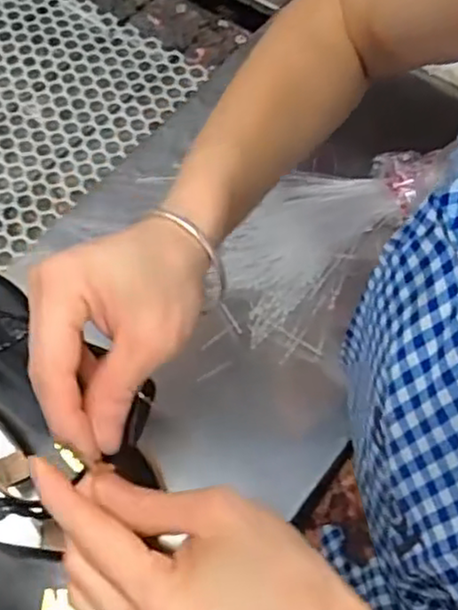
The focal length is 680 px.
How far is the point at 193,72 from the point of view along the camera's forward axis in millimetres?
586

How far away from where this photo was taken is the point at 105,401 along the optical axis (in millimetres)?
283

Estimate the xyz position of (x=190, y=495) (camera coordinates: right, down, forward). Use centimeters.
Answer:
(-1.7, 7.8, 28.3)

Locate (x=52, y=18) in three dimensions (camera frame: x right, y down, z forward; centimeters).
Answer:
(-16.1, -26.1, 60.0)

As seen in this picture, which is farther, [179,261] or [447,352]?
[179,261]

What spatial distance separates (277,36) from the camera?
39.6cm

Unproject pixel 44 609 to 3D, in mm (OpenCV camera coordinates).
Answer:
(-93, 153, 335)

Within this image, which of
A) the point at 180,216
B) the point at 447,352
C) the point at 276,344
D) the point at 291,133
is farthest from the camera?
the point at 276,344

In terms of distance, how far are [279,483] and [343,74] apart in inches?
9.74

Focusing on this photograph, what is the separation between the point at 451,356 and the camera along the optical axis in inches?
9.56

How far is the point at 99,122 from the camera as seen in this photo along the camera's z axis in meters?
0.555

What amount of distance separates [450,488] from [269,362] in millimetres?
217

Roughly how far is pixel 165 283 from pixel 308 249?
19.3cm

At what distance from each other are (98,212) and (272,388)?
0.172 meters

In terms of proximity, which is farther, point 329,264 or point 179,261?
point 329,264

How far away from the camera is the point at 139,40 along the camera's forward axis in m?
0.600

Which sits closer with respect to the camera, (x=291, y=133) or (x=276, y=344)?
(x=291, y=133)

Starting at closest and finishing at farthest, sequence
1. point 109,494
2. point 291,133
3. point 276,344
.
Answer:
point 109,494 → point 291,133 → point 276,344

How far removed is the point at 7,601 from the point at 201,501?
0.134 m

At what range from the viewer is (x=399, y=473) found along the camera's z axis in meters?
0.265

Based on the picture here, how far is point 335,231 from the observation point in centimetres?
46.8

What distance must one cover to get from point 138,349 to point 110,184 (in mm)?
238

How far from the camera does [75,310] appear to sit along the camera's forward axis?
0.897ft
